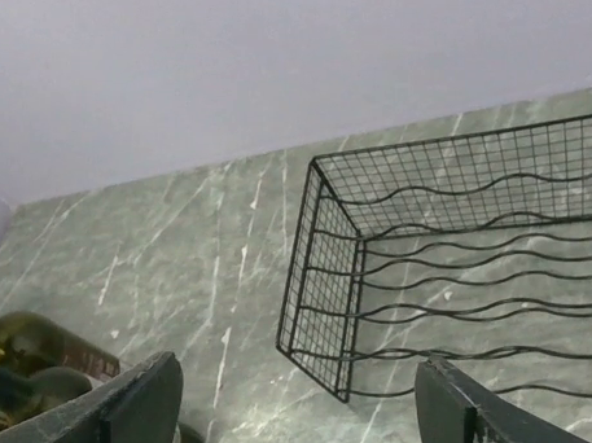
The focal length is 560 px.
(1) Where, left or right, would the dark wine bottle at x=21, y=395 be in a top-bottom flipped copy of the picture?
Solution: left
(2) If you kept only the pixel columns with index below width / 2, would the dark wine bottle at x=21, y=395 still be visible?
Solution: yes
